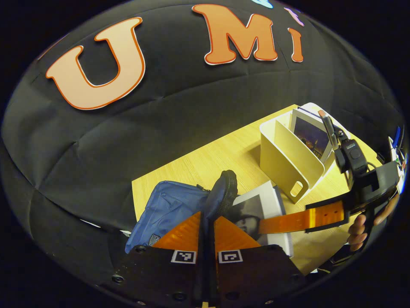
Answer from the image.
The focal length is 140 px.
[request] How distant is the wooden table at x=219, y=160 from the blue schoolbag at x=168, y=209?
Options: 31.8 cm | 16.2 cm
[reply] 31.8 cm
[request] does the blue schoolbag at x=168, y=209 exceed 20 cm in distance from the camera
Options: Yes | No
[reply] Yes
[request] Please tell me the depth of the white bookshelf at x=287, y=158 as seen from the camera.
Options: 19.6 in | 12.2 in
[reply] 12.2 in
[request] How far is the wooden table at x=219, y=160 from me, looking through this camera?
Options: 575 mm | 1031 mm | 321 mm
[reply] 575 mm
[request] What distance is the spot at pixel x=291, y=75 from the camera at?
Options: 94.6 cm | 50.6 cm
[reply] 50.6 cm
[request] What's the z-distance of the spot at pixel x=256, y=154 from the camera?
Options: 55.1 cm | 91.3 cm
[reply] 55.1 cm
